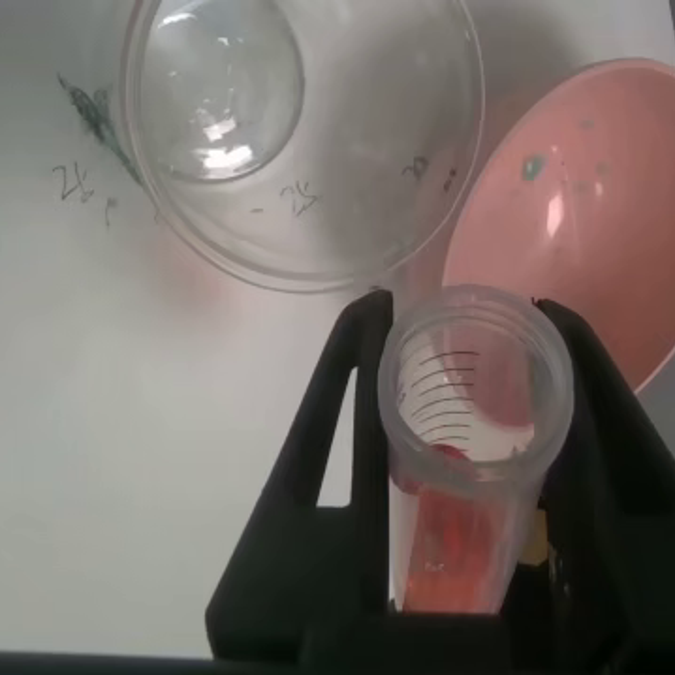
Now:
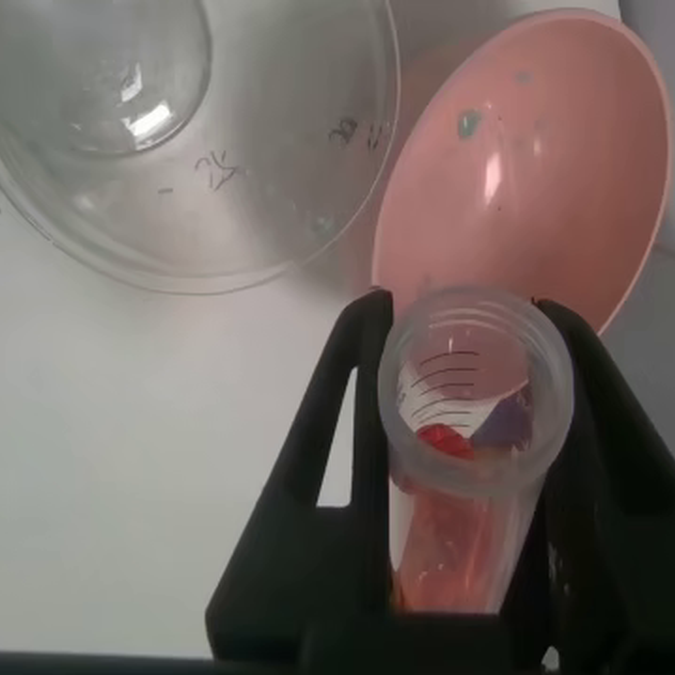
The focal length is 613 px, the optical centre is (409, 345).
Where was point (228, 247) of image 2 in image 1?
[302, 270]
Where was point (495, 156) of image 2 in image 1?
[557, 200]
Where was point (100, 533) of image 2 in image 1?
[161, 534]
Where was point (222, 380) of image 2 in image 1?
[286, 396]
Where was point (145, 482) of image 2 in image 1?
[207, 489]
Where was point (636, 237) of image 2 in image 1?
out of view
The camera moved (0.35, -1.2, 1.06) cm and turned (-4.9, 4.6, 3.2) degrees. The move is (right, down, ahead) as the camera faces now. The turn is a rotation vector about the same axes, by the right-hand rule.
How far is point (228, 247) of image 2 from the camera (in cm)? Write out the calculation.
Same point in image 1: (302, 270)
Lens distortion: small
Without the rotation = (302, 270) rotated by (4.9, -4.6, -3.2) degrees = (243, 222)
Parallax in y = 222 - 247 = -25 px
Pixels from centre = 222 - 345 = -123 px
Depth = (focal length * move down - pixels from centre * move ahead) / parallax = (613 * (-1.2) - (-123) * 1.06) / (-25) = (-735.6 - (-130.38)) / (-25) = -605.22 / (-25) = 24.2 cm
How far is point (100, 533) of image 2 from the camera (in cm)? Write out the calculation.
Same point in image 1: (161, 534)
Lens distortion: small
Without the rotation = (161, 534) rotated by (4.9, -4.6, -3.2) degrees = (118, 499)
Parallax in y = 499 - 533 = -34 px
Pixels from centre = 499 - 345 = 154 px
Depth = (focal length * move down - pixels from centre * move ahead) / parallax = (613 * (-1.2) - 154 * 1.06) / (-34) = (-735.6 - 163.24) / (-34) = -898.84 / (-34) = 26.4 cm
